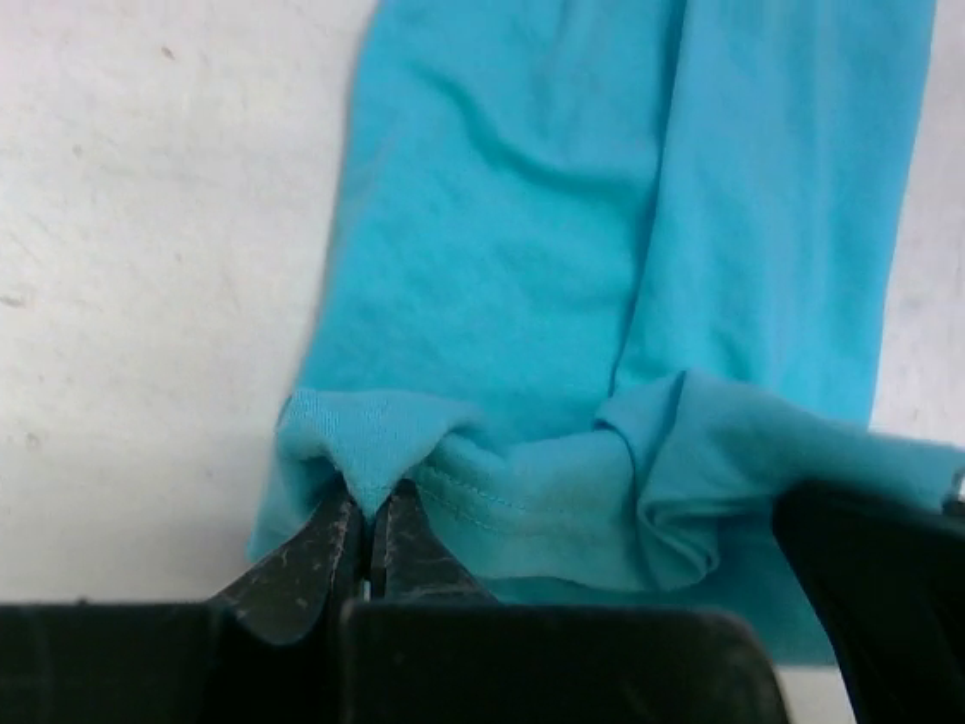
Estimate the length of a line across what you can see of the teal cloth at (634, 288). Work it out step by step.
Actual size ≈ 18.2 cm
Edge pixels: (333, 230), (879, 335)
Size in the image = √((879 - 333)² + (335 - 230)²) = 556 px
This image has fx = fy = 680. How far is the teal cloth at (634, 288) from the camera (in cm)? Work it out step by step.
Depth = focal length · actual size / size in the image = 680 · 18.2 / 556 = 22.3 cm
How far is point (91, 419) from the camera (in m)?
0.211
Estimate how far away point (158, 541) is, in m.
0.211
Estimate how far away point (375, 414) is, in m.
0.141
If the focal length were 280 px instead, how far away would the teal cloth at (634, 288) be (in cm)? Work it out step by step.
Depth = focal length · actual size / size in the image = 280 · 18.2 / 556 = 9.2 cm
